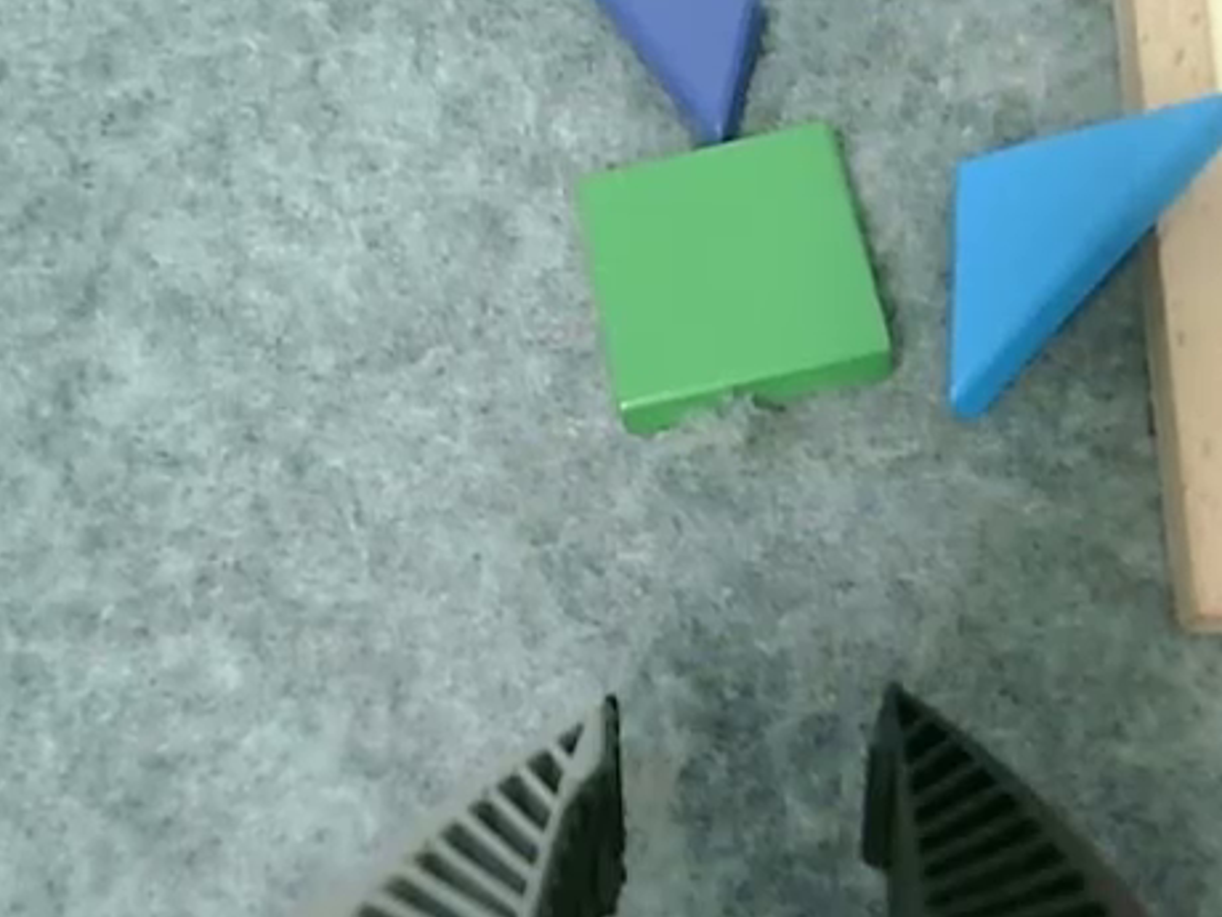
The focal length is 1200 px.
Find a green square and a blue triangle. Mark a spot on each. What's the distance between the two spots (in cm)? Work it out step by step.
Green square: pixel (729, 251), depth ≈ 15.5 cm
Blue triangle: pixel (1053, 211), depth ≈ 14.7 cm
Offset in the image plane ≈ 4.0 cm
Depth offset = 15.5 - 14.7 = 0.8 cm
Distance = sqrt(offset in the image plane^2 + depth offset^2) = sqrt(4.0^2 + 0.8^2) = 4.1 cm
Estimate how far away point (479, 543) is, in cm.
16.0
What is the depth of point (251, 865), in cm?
15.4
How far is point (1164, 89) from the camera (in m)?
0.155
